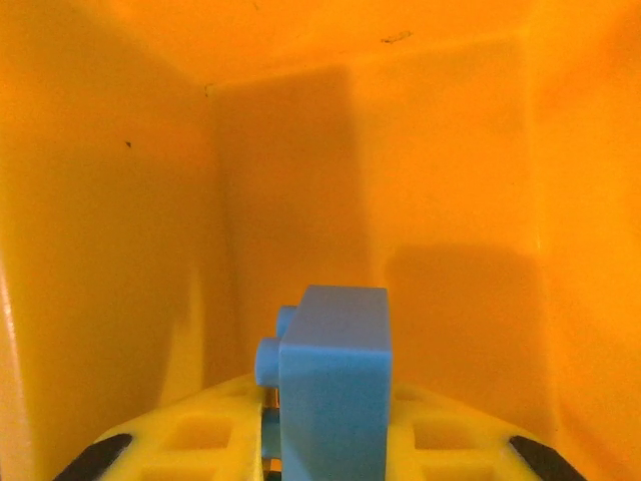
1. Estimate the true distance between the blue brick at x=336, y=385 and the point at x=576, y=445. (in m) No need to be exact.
Roughly 0.09m in a straight line.
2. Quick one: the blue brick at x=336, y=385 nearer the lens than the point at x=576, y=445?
Yes.
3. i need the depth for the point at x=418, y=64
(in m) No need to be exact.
Maybe 0.12m.
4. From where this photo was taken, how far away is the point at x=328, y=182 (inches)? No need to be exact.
It's about 5in away.
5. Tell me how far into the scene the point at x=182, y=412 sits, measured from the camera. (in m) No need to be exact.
0.07m.
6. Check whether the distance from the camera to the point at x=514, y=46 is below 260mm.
Yes.
